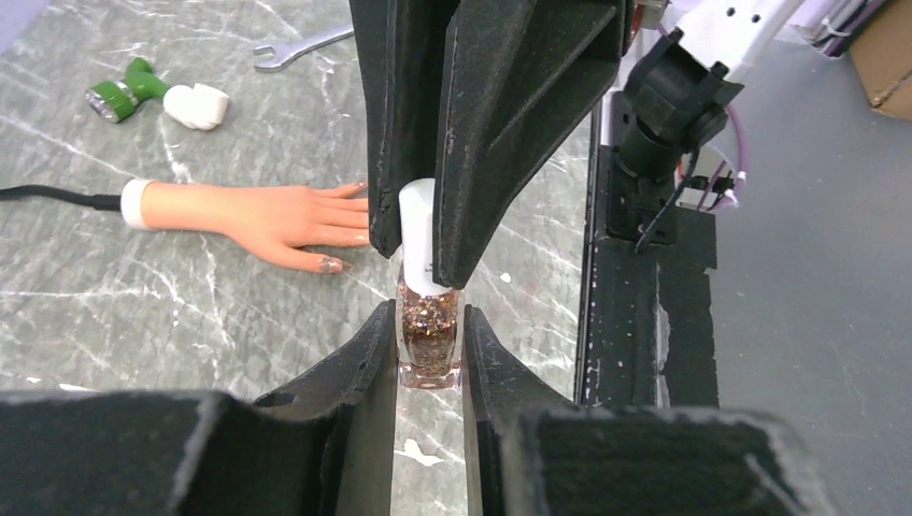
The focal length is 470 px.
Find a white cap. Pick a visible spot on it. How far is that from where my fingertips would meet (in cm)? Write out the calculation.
Where the fingertips would meet: pixel (435, 315), depth ~ 14.9 cm
White cap: pixel (416, 194), depth ~ 11.9 cm
Forward = object depth - fingertip depth = 11.9 - 14.9 = -3.0 cm
Right of the fingertips ~ -0.4 cm
Down from the fingertips ~ -3.5 cm
Distance = sqrt(forward**2 + right**2 + down**2) = sqrt((-3.0)**2 + (-0.4)**2 + (-3.5)**2) = 4.6 cm
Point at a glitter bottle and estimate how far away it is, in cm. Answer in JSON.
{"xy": [428, 303], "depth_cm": 13.2}
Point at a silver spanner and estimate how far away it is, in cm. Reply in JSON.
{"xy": [286, 51], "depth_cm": 56.7}
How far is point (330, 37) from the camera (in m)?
0.581
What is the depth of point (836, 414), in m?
0.404
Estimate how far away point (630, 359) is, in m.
0.419
